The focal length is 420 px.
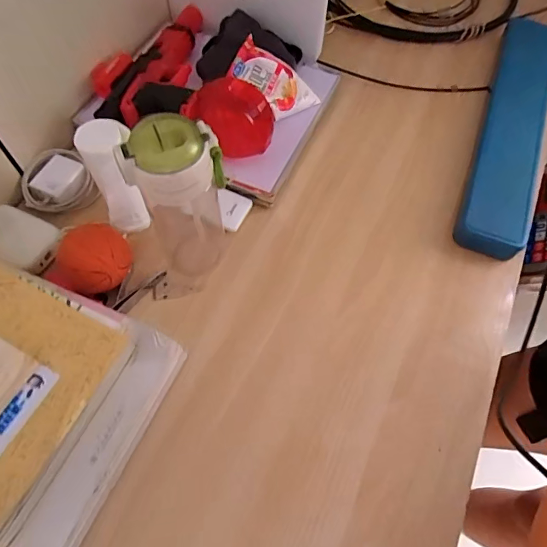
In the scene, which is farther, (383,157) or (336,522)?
(383,157)

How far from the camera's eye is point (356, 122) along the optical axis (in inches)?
24.58

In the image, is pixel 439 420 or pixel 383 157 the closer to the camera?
pixel 439 420

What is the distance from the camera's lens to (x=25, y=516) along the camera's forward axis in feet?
1.112

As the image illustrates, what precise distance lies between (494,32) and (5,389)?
0.850m

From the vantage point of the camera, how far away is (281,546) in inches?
15.09

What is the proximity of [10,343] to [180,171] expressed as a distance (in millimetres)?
204

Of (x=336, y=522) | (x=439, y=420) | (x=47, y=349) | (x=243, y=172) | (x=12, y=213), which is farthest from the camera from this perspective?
(x=243, y=172)

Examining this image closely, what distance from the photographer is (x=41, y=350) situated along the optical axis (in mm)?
357

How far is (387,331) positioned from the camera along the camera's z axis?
47.5 cm

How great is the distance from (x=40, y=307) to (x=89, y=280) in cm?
6.2

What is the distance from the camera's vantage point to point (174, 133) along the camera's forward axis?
0.354 metres

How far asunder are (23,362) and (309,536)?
0.961 feet

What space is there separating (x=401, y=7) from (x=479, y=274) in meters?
0.525

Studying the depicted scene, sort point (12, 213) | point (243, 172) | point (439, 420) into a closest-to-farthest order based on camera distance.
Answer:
1. point (439, 420)
2. point (12, 213)
3. point (243, 172)

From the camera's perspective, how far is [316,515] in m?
0.396

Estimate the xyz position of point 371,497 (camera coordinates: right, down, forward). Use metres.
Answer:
(0.093, 0.214, 0.405)

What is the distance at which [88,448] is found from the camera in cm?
37.1

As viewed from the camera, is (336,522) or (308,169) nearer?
(336,522)

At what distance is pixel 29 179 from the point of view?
1.723 ft

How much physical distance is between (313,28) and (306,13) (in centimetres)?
2.5

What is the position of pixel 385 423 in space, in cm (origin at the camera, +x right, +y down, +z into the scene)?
(11.6, 15.4, 43.7)

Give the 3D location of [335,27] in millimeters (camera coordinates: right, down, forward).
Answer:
(104, -411, 708)
